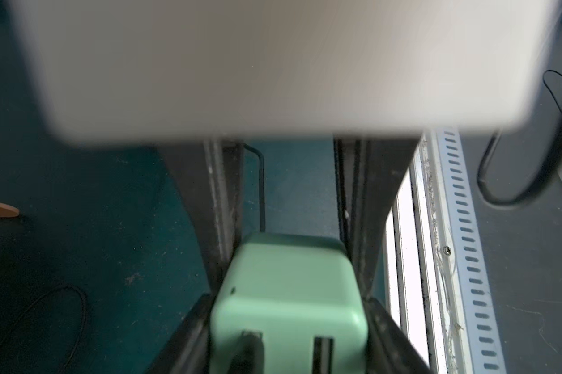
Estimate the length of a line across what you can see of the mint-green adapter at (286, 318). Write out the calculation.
Real size ≈ 4.0 cm
Opposite edges: (211, 312), (367, 325)
Size in the image = √((367 - 211)² + (325 - 312)²) = 157 px
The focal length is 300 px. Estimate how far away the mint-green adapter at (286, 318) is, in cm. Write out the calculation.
Distance = focal length × real size / size in the image = 300 × 4.0 / 157 = 7.6 cm
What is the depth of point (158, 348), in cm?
26.2
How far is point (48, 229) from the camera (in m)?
0.281
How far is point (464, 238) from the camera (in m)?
0.367
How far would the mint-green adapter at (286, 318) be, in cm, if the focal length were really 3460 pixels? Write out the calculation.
Distance = focal length × real size / size in the image = 3460 × 4.0 / 157 = 88.2 cm
